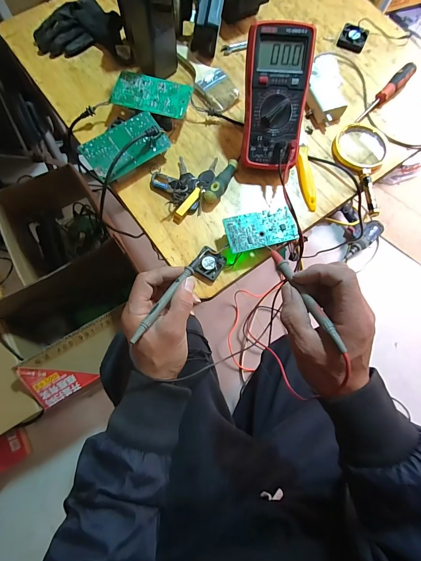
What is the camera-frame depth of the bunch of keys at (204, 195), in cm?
45.6
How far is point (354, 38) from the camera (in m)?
0.55
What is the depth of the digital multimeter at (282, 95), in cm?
41.9
